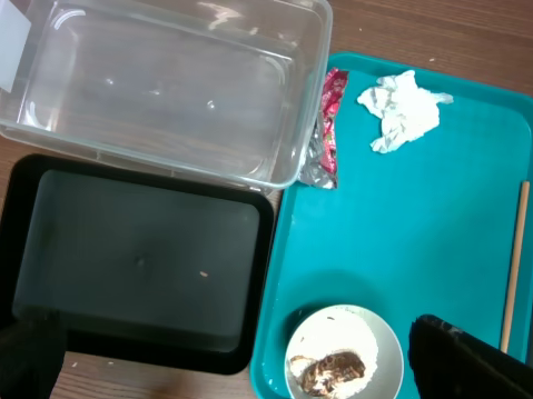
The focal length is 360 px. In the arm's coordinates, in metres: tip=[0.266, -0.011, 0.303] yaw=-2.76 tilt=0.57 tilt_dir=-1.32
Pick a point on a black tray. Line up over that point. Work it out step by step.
Black tray: at (132, 249)
Where the gripper would land: (214, 260)
Error right in the image: about -0.090 m
Error up in the image: about 0.011 m
Image right, in the arm's axes = (cos(yaw), sin(yaw)) = (cos(-2.76), sin(-2.76)) = (-0.928, -0.372)
Image up, in the arm's axes = (-sin(yaw), cos(yaw)) = (0.372, -0.928)
Move = error right * image right + error up * image up = -0.090 * (-0.928, -0.372) + 0.011 * (0.372, -0.928) = (0.088, 0.023) m
Goal = tip + move = (0.266, -0.011) + (0.088, 0.023) = (0.354, 0.012) m
Length of the move = sqrt(0.088^2 + 0.023^2) = 0.091 m
Lined up before the move (within 0.02 m)? 0.091 >= 0.02, so no
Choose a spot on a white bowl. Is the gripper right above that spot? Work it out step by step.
White bowl: at (318, 335)
Where the gripper would land: (214, 260)
Error right in the image: about 0.113 m
Error up in the image: about -0.079 m
Image right, in the arm's axes = (cos(yaw), sin(yaw)) = (cos(-2.76), sin(-2.76)) = (-0.928, -0.372)
Image up, in the arm's axes = (-sin(yaw), cos(yaw)) = (0.372, -0.928)
Move = error right * image right + error up * image up = 0.113 * (-0.928, -0.372) + (-0.079) * (0.372, -0.928) = (-0.134, 0.031) m
Goal = tip + move = (0.266, -0.011) + (-0.134, 0.031) = (0.132, 0.020) m
Length of the move = sqrt((-0.134)^2 + 0.031^2) = 0.138 m
Lined up (within 0.02 m)? 0.138 >= 0.02, so no
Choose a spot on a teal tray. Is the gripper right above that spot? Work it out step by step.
Teal tray: at (392, 246)
Where the gripper would land: (214, 260)
Error right in the image: about 0.204 m
Error up in the image: about 0.017 m
Image right, in the arm's axes = (cos(yaw), sin(yaw)) = (cos(-2.76), sin(-2.76)) = (-0.928, -0.372)
Image up, in the arm's axes = (-sin(yaw), cos(yaw)) = (0.372, -0.928)
Move = error right * image right + error up * image up = 0.204 * (-0.928, -0.372) + 0.017 * (0.372, -0.928) = (-0.183, -0.092) m
Goal = tip + move = (0.266, -0.011) + (-0.183, -0.092) = (0.083, -0.103) m
Length of the move = sqrt((-0.183)^2 + (-0.092)^2) = 0.205 m
Lined up (within 0.02 m)? 0.205 >= 0.02, so no
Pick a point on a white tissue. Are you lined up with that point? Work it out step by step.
White tissue: at (402, 103)
Where the gripper would land: (214, 260)
Error right in the image: about 0.205 m
Error up in the image: about 0.175 m
Image right, in the arm's axes = (cos(yaw), sin(yaw)) = (cos(-2.76), sin(-2.76)) = (-0.928, -0.372)
Image up, in the arm's axes = (-sin(yaw), cos(yaw)) = (0.372, -0.928)
Move = error right * image right + error up * image up = 0.205 * (-0.928, -0.372) + 0.175 * (0.372, -0.928) = (-0.125, -0.239) m
Goal = tip + move = (0.266, -0.011) + (-0.125, -0.239) = (0.141, -0.250) m
Length of the move = sqrt((-0.125)^2 + (-0.239)^2) = 0.270 m
Lined up (within 0.02 m)? 0.270 >= 0.02, so no
